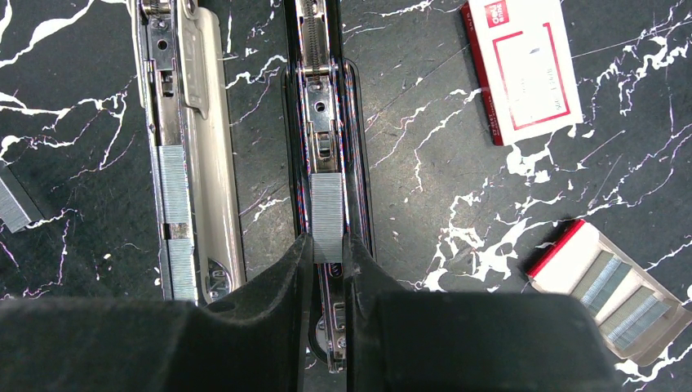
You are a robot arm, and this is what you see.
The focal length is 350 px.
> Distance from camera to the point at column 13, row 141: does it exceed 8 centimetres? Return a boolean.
true
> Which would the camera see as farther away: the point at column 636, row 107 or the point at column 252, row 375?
the point at column 636, row 107
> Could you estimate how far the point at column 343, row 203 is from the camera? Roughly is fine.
15 centimetres
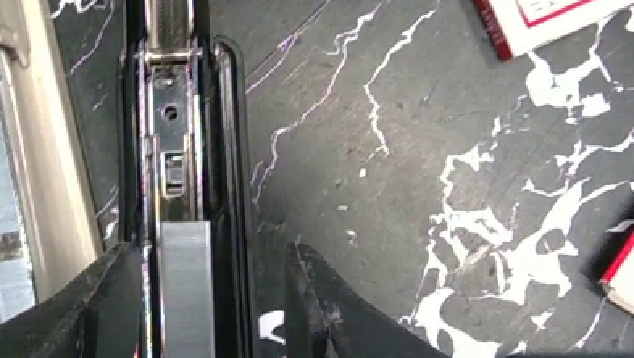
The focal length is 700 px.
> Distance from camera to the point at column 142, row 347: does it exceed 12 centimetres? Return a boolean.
true
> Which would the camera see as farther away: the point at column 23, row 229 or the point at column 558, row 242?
the point at column 558, row 242
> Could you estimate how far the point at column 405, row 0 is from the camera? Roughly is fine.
21 centimetres
